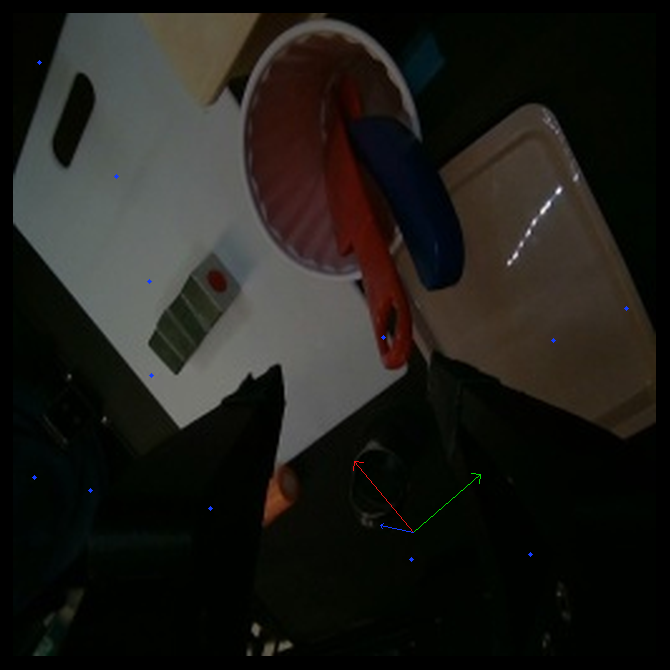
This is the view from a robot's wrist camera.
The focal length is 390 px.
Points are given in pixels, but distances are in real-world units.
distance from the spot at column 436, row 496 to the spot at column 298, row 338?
About 0.197 metres
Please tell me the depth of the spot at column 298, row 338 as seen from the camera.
About 0.389 metres
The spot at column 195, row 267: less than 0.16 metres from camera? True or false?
False
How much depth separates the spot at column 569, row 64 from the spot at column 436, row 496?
About 0.173 metres
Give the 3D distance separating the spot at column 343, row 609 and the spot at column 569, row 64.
About 0.544 metres
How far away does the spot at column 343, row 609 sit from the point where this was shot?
About 0.559 metres
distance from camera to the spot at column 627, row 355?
About 0.311 metres
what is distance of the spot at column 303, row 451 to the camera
About 0.452 metres
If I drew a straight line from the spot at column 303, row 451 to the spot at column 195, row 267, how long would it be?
About 0.192 metres
